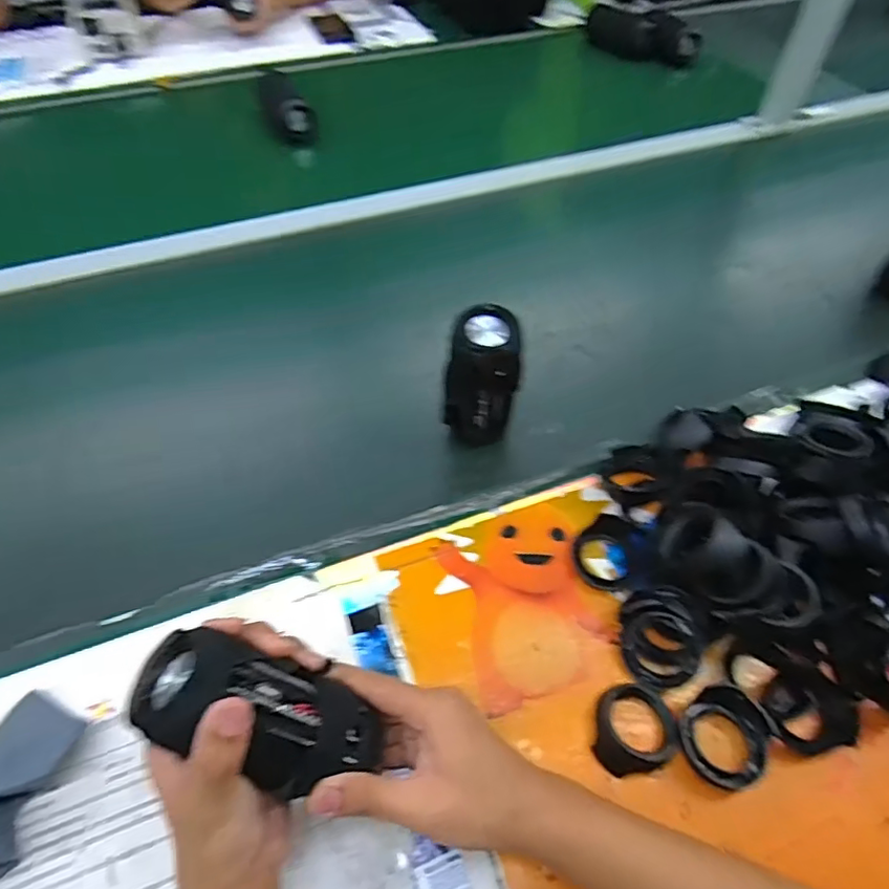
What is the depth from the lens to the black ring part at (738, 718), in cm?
42.6
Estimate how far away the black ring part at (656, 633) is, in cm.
46.4
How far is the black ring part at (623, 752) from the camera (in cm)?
43.6
